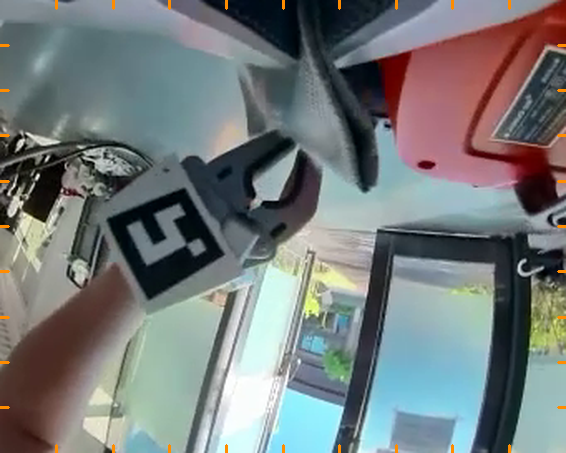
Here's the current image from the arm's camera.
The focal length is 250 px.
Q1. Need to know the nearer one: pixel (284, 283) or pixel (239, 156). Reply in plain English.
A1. Between pixel (284, 283) and pixel (239, 156), the one that comes first in depth is pixel (239, 156).

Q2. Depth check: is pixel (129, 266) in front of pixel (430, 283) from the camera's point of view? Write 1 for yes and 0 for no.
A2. 1

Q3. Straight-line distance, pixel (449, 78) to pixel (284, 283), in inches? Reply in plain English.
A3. Taking depth into account, pixel (449, 78) and pixel (284, 283) are 77.4 inches apart.

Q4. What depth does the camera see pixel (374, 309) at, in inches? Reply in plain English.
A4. Pixel (374, 309) is at a depth of 49.3 inches.

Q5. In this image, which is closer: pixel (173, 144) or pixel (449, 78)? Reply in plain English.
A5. Of pixel (173, 144) and pixel (449, 78), the shallower in depth is pixel (449, 78).

